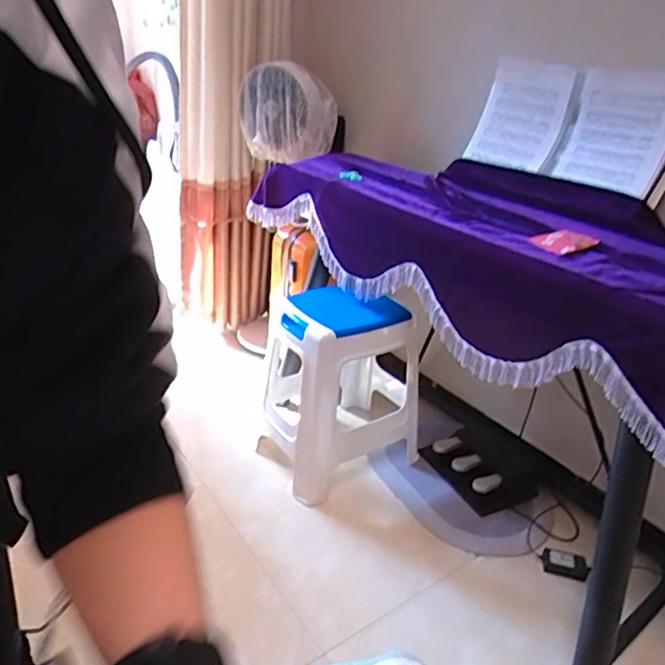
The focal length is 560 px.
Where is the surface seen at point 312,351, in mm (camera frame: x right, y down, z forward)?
(-49, 45, 1366)

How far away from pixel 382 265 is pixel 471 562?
0.75 metres

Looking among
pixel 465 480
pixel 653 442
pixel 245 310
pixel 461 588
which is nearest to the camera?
pixel 653 442

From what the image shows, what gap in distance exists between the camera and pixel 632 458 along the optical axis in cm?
102.3

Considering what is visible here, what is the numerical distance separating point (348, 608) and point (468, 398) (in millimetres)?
841

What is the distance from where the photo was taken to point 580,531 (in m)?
1.43

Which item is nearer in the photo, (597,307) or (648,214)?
(597,307)

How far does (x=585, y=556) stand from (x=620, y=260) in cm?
72.4

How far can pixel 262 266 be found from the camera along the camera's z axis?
2.23 metres

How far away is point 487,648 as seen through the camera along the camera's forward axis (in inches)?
44.25

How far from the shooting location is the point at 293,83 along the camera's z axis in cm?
183.6

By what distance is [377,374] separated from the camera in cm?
177.8

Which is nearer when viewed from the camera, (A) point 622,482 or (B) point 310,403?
(A) point 622,482

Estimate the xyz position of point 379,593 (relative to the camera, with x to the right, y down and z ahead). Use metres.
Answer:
(0.104, 0.573, 1.237)

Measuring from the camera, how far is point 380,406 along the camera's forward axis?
184.3cm

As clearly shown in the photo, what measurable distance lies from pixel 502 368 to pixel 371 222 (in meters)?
0.54

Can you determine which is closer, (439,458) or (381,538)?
(381,538)

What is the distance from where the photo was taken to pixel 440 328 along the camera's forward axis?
1.25 m

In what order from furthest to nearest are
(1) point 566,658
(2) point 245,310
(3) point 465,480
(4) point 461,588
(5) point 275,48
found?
(2) point 245,310, (5) point 275,48, (3) point 465,480, (4) point 461,588, (1) point 566,658

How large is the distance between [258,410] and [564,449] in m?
1.12

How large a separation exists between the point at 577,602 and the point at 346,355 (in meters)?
0.75

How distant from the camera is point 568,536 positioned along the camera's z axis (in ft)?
4.67

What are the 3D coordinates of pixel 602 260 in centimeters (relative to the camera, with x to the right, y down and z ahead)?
(48.9, -13.0, 102.0)
